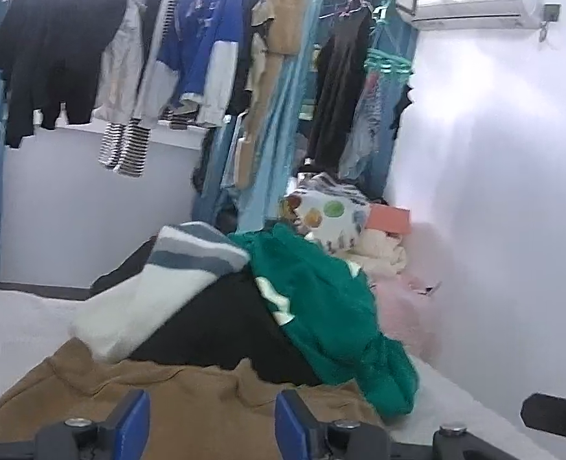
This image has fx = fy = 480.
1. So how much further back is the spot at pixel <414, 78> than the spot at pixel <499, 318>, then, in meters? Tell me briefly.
The spot at pixel <414, 78> sits 0.66 metres further back.
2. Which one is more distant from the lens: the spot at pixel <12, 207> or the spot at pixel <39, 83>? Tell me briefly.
Probably the spot at pixel <12, 207>.
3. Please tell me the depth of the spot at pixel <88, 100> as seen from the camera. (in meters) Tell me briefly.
Roughly 1.66 metres from the viewpoint.
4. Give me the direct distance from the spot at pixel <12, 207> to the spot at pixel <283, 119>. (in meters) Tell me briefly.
1.50 metres
